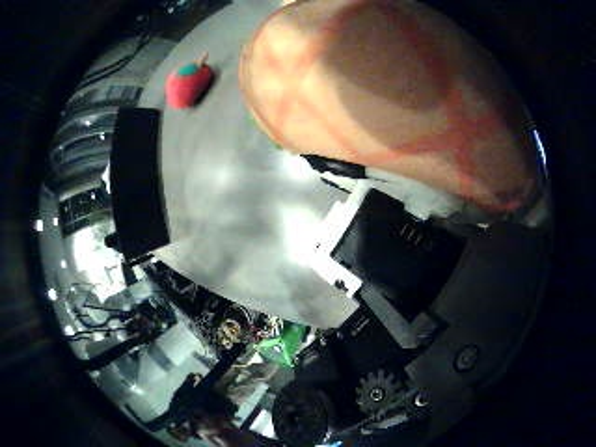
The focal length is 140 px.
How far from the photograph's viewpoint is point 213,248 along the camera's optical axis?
219mm

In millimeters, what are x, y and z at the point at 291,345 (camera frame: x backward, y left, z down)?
(-783, 31, 893)

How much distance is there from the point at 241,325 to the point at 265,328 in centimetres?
15.8

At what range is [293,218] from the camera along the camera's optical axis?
0.154m

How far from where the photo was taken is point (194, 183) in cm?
20.1

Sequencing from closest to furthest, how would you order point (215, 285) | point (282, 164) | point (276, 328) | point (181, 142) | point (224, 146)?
1. point (282, 164)
2. point (224, 146)
3. point (181, 142)
4. point (215, 285)
5. point (276, 328)

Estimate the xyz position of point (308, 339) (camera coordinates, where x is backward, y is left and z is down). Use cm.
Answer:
(-91.2, -10.1, 97.1)

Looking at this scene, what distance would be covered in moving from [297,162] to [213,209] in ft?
0.484

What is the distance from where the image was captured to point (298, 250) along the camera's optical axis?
0.161 metres

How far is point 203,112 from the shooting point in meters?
0.163

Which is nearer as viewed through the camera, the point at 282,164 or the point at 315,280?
the point at 282,164

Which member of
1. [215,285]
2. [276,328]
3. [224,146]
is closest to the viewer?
[224,146]

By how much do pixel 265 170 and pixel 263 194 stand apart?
1.10 inches

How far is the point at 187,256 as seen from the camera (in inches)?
10.62

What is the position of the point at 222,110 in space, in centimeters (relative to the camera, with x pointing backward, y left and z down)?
(-15.1, 10.4, -15.6)

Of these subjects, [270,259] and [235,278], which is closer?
[270,259]

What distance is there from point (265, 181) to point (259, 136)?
0.053 metres

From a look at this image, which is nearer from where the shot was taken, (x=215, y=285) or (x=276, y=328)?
(x=215, y=285)

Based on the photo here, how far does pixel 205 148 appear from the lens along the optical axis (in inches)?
6.92

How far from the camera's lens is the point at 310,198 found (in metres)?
0.141

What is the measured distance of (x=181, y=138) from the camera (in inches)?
7.65

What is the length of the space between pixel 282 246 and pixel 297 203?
0.184ft

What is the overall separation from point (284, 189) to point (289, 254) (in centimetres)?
7.7
